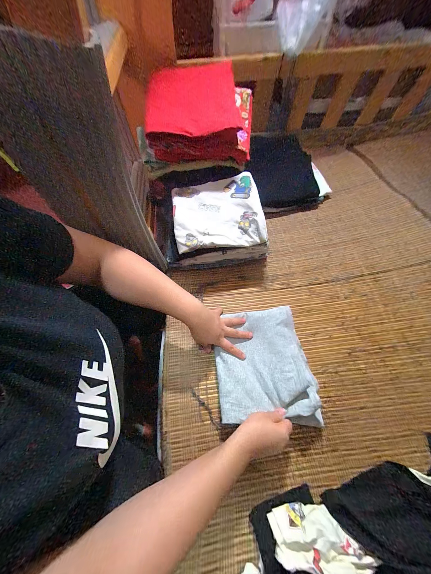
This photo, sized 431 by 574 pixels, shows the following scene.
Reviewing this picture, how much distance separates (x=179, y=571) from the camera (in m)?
0.28

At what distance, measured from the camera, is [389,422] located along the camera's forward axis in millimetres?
372

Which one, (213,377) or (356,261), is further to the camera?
(356,261)

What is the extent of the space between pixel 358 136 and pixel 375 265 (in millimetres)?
573

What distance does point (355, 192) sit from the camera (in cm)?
62.0

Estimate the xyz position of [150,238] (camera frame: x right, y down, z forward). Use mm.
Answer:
(-142, -107, 409)

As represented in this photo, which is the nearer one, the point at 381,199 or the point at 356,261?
the point at 356,261

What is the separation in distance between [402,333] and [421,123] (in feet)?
2.89

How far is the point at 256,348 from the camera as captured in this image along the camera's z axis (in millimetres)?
423

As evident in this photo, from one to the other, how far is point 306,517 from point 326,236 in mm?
621

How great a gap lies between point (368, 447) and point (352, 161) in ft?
2.93

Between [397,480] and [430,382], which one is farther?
[430,382]

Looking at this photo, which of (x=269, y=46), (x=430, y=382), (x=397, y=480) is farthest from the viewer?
(x=269, y=46)

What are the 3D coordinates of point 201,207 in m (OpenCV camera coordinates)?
(-0.035, -0.199, 0.467)

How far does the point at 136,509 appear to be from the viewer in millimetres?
228

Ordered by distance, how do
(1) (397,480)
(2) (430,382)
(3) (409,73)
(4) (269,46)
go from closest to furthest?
(1) (397,480) < (2) (430,382) < (4) (269,46) < (3) (409,73)

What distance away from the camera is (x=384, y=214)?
564mm

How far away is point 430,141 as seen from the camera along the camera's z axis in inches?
28.33

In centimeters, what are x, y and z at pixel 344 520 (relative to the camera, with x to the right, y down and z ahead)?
(21.0, 38.1, 30.3)

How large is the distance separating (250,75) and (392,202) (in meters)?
0.58

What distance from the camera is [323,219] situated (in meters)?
0.59

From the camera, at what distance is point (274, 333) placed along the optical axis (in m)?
0.42

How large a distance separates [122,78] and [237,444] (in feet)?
2.77
